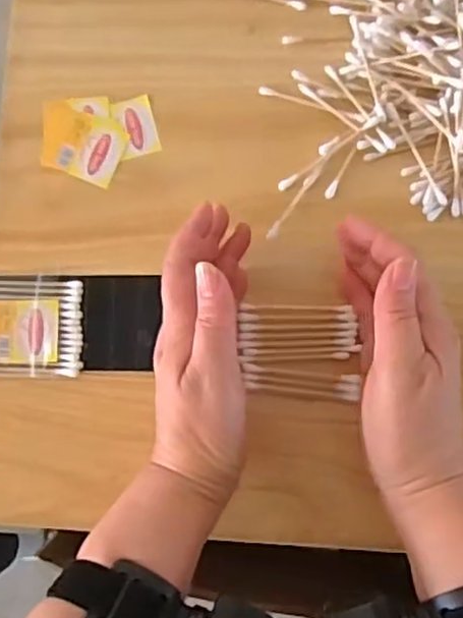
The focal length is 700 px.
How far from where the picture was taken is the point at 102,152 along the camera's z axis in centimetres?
45.6

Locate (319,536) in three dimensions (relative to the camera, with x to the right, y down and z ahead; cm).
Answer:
(5.2, 13.5, 41.0)

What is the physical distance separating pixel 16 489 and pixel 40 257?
14.7 cm

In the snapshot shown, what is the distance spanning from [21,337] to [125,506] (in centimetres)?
14.1

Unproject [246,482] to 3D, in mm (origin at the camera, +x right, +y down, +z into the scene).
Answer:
(9, 105, 417)

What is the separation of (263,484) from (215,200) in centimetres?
18.2

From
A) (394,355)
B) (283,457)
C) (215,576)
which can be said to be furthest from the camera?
(215,576)

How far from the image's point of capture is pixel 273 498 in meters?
0.416

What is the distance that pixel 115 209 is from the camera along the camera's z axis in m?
0.451

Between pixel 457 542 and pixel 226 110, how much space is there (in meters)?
0.295

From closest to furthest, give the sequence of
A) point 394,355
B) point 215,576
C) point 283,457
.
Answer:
point 394,355
point 283,457
point 215,576

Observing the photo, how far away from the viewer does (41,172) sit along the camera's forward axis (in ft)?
1.487

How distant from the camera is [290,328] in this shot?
433 millimetres

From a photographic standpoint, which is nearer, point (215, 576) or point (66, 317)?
point (66, 317)

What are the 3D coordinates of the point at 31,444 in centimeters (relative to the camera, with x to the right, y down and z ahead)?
(-12.6, 8.5, 43.0)

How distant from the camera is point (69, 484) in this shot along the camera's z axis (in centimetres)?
43.5

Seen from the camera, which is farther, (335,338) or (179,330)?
(335,338)

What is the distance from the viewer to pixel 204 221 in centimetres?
38.8

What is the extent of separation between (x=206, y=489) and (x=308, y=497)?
0.315ft

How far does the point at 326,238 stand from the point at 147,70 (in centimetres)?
16.5

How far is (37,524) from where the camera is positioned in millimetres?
434

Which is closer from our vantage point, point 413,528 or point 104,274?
point 413,528

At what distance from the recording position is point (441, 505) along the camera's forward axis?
33.7 cm
